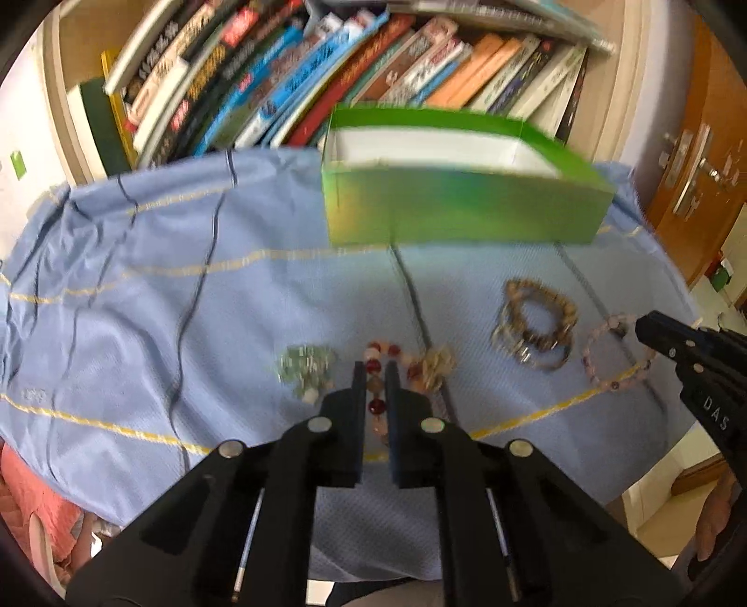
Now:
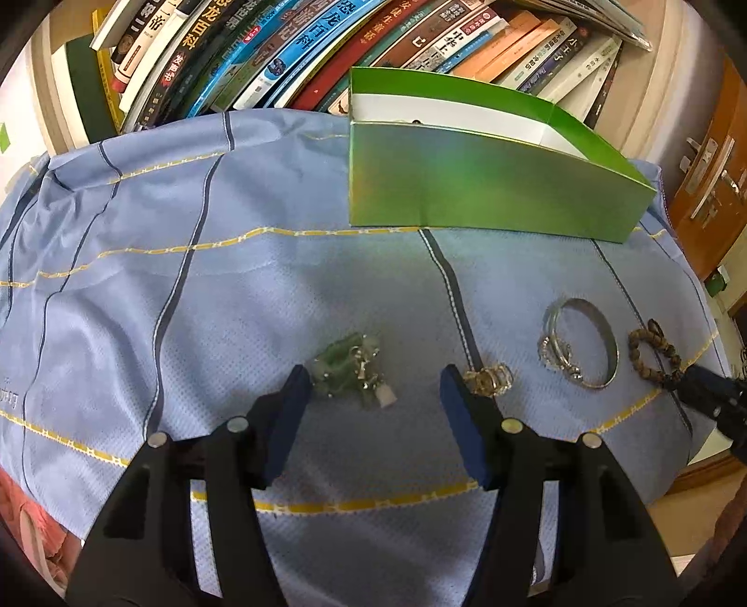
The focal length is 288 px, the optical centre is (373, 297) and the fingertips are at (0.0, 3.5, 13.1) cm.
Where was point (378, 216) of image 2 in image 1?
[354, 238]
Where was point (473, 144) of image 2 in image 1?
[436, 176]
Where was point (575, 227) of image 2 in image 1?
[538, 233]
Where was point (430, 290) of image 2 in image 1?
[394, 295]
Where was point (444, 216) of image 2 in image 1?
[412, 233]
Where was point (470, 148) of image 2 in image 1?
[433, 180]
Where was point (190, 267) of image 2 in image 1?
[203, 286]
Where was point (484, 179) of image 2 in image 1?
[448, 202]
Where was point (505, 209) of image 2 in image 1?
[469, 225]
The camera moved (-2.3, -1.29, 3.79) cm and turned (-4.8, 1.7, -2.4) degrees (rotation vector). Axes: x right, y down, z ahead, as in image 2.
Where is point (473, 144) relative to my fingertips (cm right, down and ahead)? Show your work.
Match in image 1: (436, 176)
Lens distortion: too large to triangulate
Estimated depth ≈ 13.6 cm
Right of the camera ≈ 5.5 cm
Down from the camera ≈ -8.4 cm
From the fingertips = (right, down, depth) - fingertips = (5.5, -8.4, 13.6) - (0.0, 3.5, 13.1) = (5.5, -11.9, 0.5) cm
Between the fingers? no
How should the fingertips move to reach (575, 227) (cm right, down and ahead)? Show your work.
Match in image 1: (538, 233)
Lens distortion: too large to triangulate
Estimated depth ≈ 19.1 cm
Right of the camera ≈ 16.8 cm
Down from the camera ≈ -5.8 cm
From the fingertips = (right, down, depth) - fingertips = (16.8, -5.8, 19.1) - (0.0, 3.5, 13.1) = (16.8, -9.3, 6.0) cm
Between the fingers? no
